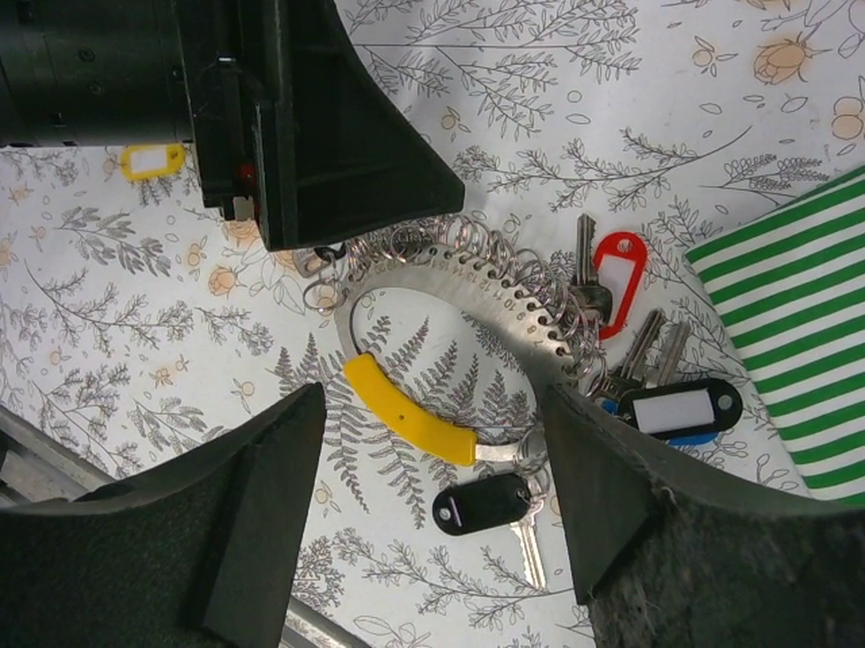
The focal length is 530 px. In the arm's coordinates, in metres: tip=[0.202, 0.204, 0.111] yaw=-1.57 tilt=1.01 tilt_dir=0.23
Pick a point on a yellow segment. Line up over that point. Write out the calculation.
Yellow segment: pixel (452, 442)
Going straight down, the gripper lands at: (516, 389)
Offset right in the picture ~ -0.031 m
Offset up in the picture ~ -0.025 m
Picture right, in the arm's axes = (cos(yaw), sin(yaw)) = (cos(-1.57), sin(-1.57)) = (0.001, -1.000)
Picture up, in the arm's axes = (-sin(yaw), cos(yaw)) = (1.000, 0.001)
Move = offset right * picture right + offset up * picture up = -0.031 * (0.001, -1.000) + (-0.025) * (1.000, 0.001) = (-0.025, 0.031) m
Goal = tip + move = (0.202, 0.204) + (-0.025, 0.031) = (0.177, 0.235) m
Distance to move = sqrt((-0.025)**2 + 0.031**2) = 0.040 m
Already lined up (within 0.02 m)? 0.040 >= 0.02, so no
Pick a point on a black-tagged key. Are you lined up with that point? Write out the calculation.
Black-tagged key: pixel (491, 502)
Going straight down, the gripper lands at: (516, 389)
Offset right in the picture ~ -0.012 m
Offset up in the picture ~ -0.052 m
Picture right, in the arm's axes = (cos(yaw), sin(yaw)) = (cos(-1.57), sin(-1.57)) = (0.001, -1.000)
Picture up, in the arm's axes = (-sin(yaw), cos(yaw)) = (1.000, 0.001)
Move = offset right * picture right + offset up * picture up = -0.012 * (0.001, -1.000) + (-0.052) * (1.000, 0.001) = (-0.052, 0.012) m
Goal = tip + move = (0.202, 0.204) + (-0.052, 0.012) = (0.150, 0.216) m
Distance to move = sqrt((-0.052)**2 + 0.012**2) = 0.053 m
Lined up (within 0.02 m)? 0.053 >= 0.02, so no
